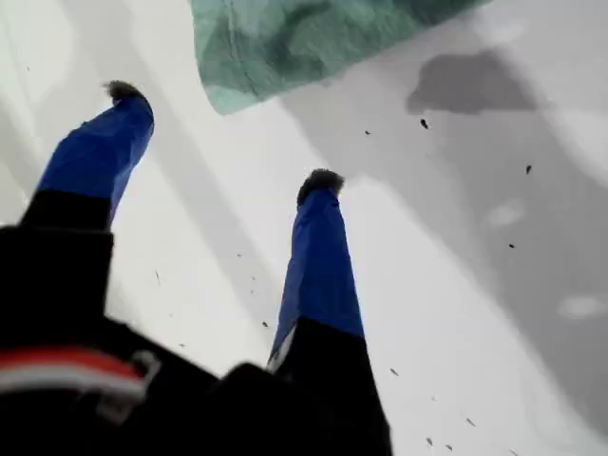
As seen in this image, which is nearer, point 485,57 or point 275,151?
point 485,57

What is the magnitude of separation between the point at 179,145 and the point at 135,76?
0.04 m

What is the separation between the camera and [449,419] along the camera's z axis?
0.23 m

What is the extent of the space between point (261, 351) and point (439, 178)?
0.581ft

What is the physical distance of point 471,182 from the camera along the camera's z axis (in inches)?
6.96

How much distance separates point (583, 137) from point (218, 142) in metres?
0.16

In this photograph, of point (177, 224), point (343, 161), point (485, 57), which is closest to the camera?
point (485, 57)

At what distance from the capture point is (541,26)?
0.14 m

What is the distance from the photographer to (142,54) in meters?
0.25

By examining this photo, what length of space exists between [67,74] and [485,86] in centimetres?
25.7

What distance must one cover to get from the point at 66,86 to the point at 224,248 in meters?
0.15

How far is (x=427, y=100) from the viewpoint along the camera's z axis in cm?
17.3

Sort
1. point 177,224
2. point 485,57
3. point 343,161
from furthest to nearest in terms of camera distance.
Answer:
1. point 177,224
2. point 343,161
3. point 485,57

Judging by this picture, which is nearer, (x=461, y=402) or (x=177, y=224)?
(x=461, y=402)

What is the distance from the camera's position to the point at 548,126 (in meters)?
0.15

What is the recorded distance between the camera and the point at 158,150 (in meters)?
0.28

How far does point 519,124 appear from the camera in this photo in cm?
15.9

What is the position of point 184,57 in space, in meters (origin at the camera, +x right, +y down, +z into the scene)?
(-0.058, -0.085, 0.234)

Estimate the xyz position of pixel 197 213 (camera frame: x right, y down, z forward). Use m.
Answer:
(-0.063, -0.009, 0.282)

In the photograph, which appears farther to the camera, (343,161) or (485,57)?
(343,161)

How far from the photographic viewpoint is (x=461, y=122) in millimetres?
169

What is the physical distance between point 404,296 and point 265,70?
0.392 ft

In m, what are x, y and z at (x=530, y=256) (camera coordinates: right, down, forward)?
(0.086, 0.011, 0.176)
